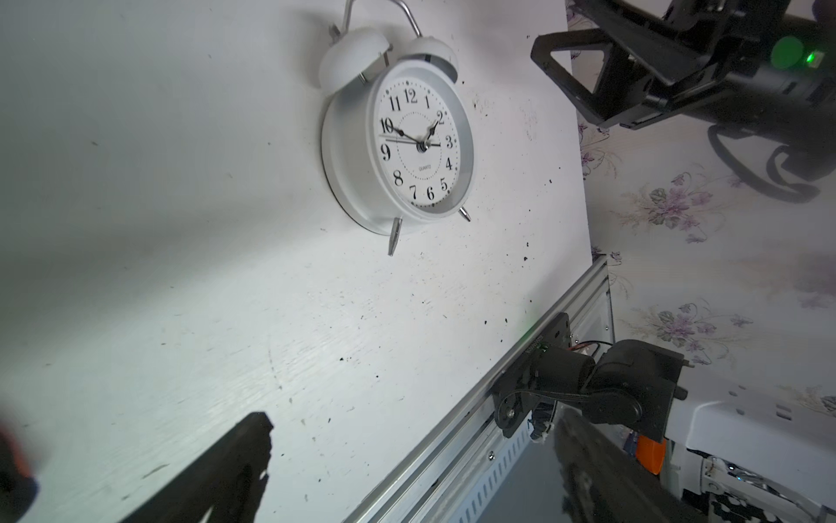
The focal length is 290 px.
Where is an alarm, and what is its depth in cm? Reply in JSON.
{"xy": [396, 126], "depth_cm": 19.9}
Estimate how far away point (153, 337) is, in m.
0.152
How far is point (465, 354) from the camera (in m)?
0.317
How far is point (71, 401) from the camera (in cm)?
13.4
